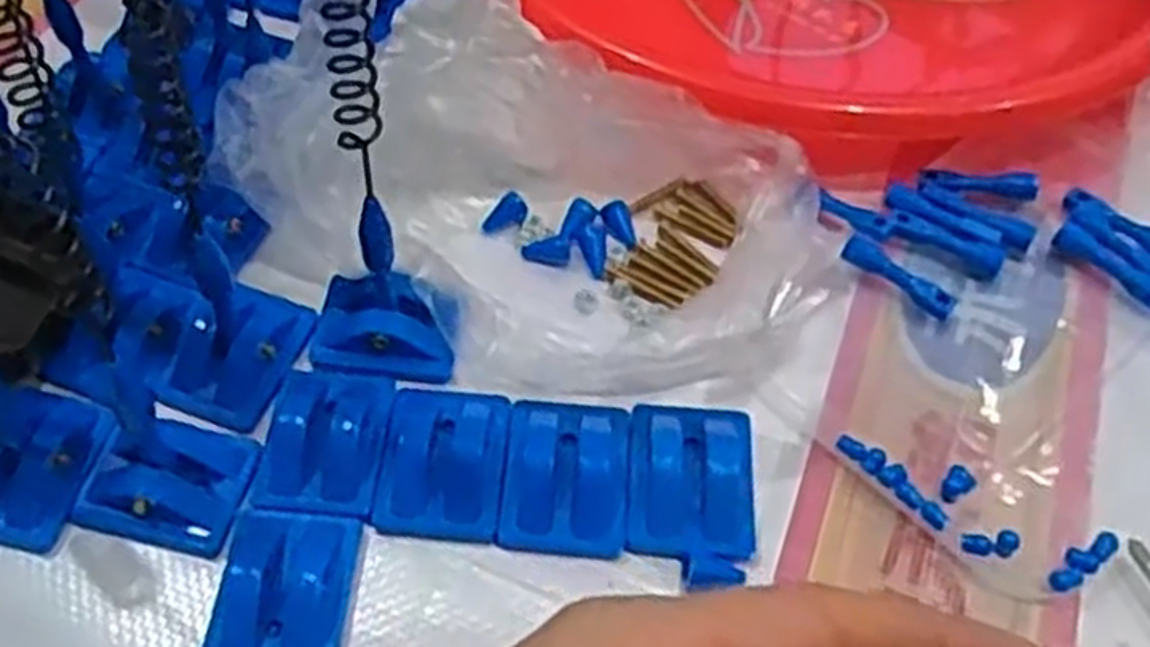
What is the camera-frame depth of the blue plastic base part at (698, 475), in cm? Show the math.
Edge pixels: (680, 407), (680, 558)
Actual span across the view: about 4.2 cm
Span in the image = 558 - 407 = 151 px
Focal length: about 1160 px
Distance from the camera = focal length * actual span / span in the image = 1160 * 4.2 / 151 = 32.3 cm
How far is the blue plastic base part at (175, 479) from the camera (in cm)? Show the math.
Edge pixels: (98, 469), (240, 505)
Actual span across the view: about 4.0 cm
Span in the image = sqrt((240 - 98)^2 + (505 - 469)^2) = 146 px
Distance from the camera = focal length * actual span / span in the image = 1160 * 4.0 / 146 = 31.8 cm
